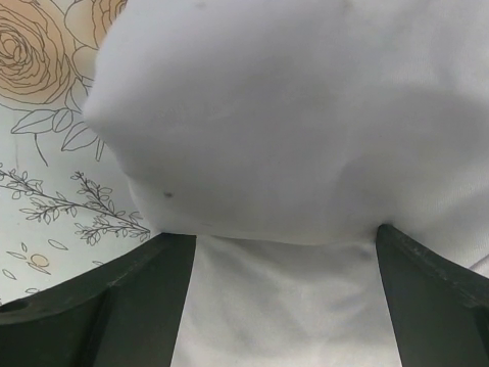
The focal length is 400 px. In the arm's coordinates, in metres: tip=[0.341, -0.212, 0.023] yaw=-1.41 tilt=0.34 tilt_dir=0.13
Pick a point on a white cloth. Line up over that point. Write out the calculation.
White cloth: at (426, 85)
Where the gripper would land: (284, 232)
Offset right in the picture: about 0.045 m
Offset up in the picture: about 0.054 m
Picture right, in the arm's axes = (cos(yaw), sin(yaw)) = (cos(-1.41), sin(-1.41)) = (0.160, -0.987)
Picture up, in the arm's axes = (-sin(yaw), cos(yaw)) = (0.987, 0.160)
Move = offset right * picture right + offset up * picture up = 0.045 * (0.160, -0.987) + 0.054 * (0.987, 0.160) = (0.060, -0.036) m
New position = tip + move = (0.341, -0.212) + (0.060, -0.036) = (0.401, -0.248) m
Length of the move = sqrt(0.060^2 + (-0.036)^2) = 0.070 m
Lined up before the move (within 0.02 m)? 0.070 >= 0.02, so no
